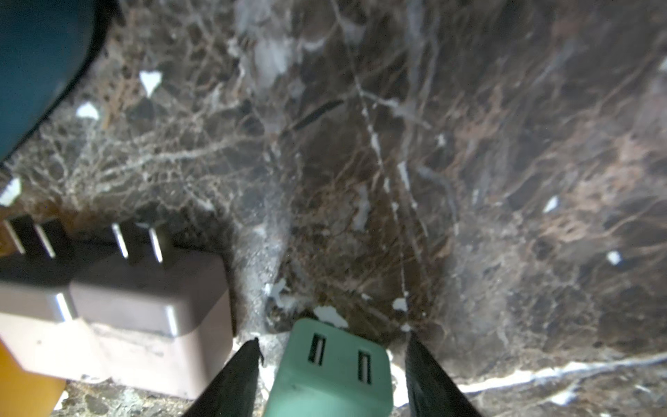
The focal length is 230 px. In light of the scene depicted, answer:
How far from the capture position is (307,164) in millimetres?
76

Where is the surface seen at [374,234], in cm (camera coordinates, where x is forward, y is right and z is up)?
(8.1, 1.5, -0.7)

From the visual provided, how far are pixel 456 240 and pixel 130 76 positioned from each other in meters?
0.116

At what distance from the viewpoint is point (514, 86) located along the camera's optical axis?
0.061 metres

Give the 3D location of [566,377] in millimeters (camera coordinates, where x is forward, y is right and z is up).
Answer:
(90, 91, -59)

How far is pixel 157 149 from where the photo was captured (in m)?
0.081

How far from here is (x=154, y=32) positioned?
69mm

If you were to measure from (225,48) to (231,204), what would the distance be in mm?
45

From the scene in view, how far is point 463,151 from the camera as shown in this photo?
68 mm

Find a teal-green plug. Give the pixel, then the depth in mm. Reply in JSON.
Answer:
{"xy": [332, 372], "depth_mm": 78}

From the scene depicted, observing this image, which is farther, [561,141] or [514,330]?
[514,330]

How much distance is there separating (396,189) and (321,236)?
0.098 feet

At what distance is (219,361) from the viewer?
0.091m

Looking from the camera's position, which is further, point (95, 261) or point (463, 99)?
point (95, 261)

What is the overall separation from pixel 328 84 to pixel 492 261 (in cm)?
7.5

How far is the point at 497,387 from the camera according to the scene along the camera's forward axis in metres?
0.096

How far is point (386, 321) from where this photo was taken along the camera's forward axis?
0.304 ft
